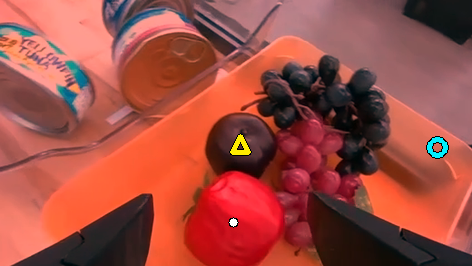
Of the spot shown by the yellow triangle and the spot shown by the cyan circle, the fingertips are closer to the spot shown by the yellow triangle.
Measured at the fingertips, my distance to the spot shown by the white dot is 2.8 inches.
